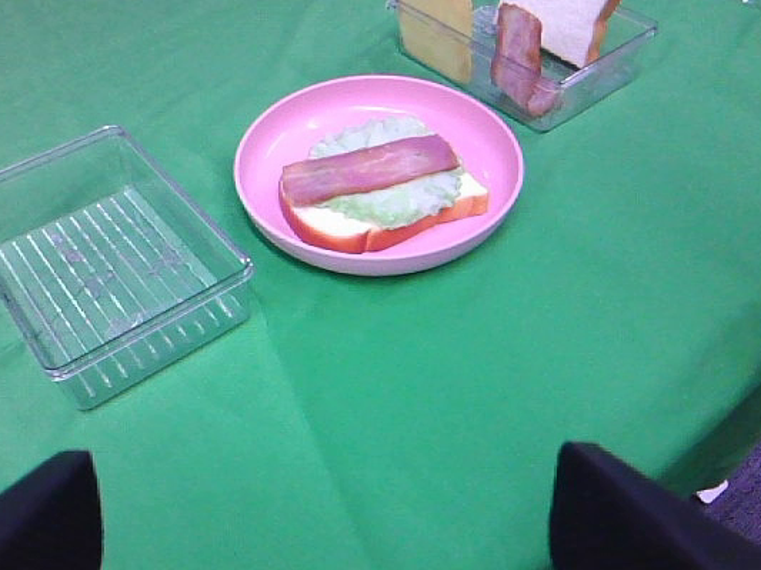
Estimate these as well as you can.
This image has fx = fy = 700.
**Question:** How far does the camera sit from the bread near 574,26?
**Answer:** Roughly 61.5cm.

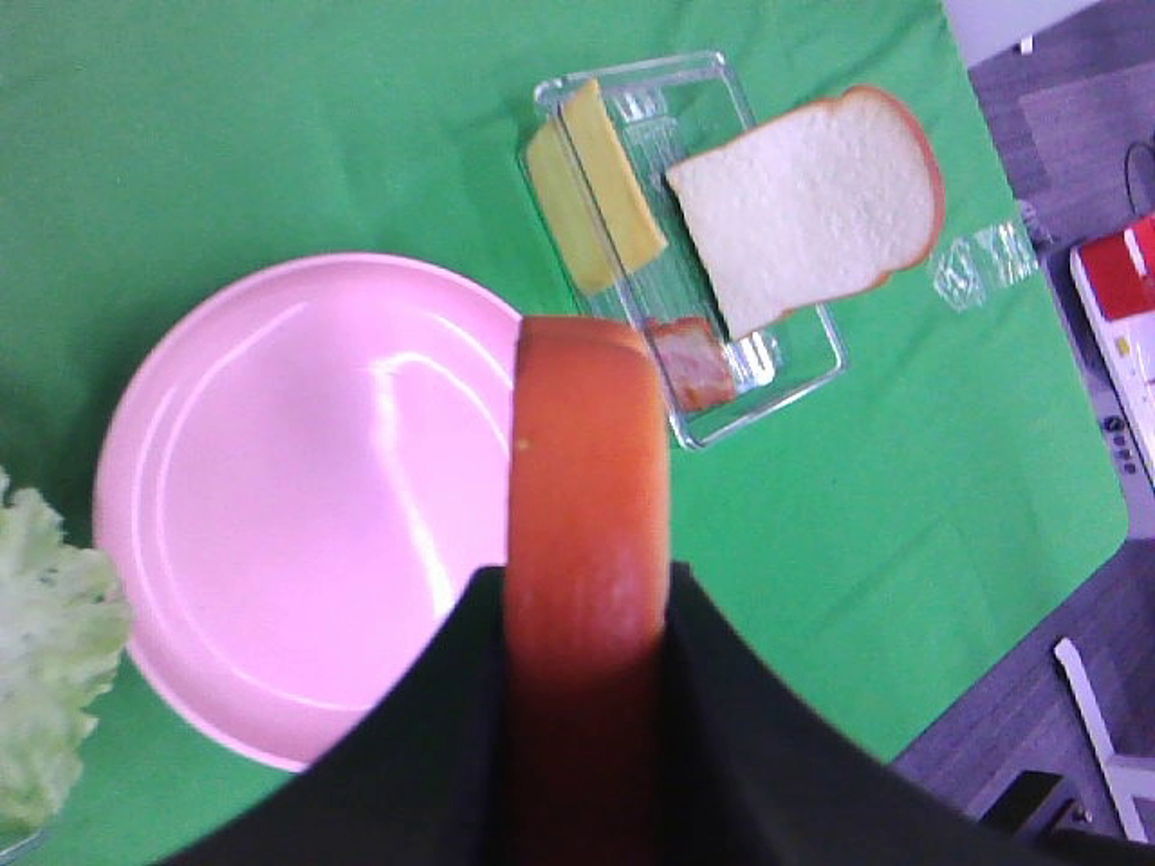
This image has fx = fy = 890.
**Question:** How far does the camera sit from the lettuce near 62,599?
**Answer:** Roughly 25.9cm.

